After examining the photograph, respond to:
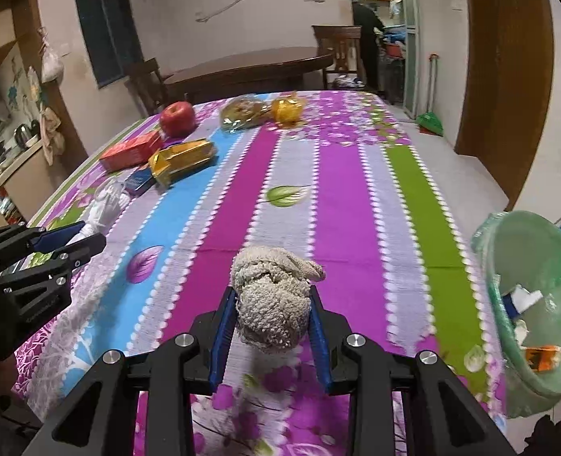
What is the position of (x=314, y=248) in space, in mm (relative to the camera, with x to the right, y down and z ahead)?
(29, 17, 212)

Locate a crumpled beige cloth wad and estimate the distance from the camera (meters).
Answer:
(271,298), 0.100 meters

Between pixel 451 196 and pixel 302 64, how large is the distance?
1.210 m

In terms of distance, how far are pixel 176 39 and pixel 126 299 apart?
8.712 feet

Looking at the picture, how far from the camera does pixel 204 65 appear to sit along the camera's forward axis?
5.025 feet

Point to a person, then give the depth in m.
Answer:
(368, 48), 1.998 m

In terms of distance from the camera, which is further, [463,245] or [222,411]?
[463,245]

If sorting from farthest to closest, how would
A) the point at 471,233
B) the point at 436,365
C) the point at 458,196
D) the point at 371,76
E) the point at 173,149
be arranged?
the point at 371,76, the point at 458,196, the point at 471,233, the point at 173,149, the point at 436,365

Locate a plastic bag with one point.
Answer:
[529,261]

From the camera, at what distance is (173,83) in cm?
112.2

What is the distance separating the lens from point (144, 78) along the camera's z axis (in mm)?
1597

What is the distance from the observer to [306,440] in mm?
105

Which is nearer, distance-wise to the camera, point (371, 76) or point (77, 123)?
point (77, 123)

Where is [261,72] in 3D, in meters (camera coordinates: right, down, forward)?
(-0.087, -0.769, 1.053)

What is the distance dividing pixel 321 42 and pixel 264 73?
3.824ft

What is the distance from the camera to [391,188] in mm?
259

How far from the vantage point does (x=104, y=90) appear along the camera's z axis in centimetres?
131.3

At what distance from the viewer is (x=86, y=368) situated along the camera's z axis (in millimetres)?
137

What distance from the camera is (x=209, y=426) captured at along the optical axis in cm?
11.4

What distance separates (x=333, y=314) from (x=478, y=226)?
1551 mm
